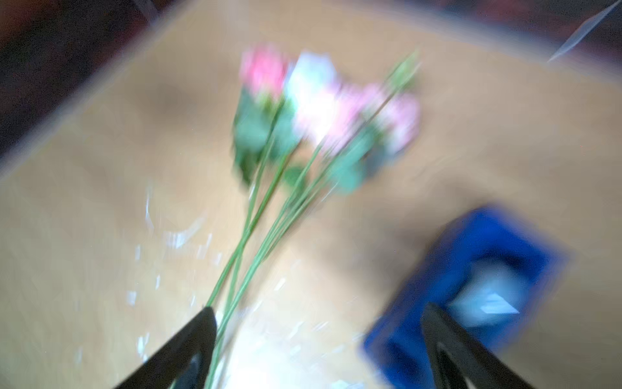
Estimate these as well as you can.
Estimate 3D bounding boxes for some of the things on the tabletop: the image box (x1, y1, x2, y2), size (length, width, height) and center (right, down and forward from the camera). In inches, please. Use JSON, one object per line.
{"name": "pink flower", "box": [294, 84, 364, 153], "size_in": [2.7, 2.4, 2.2], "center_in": [0.9, -2.9, 9.8]}

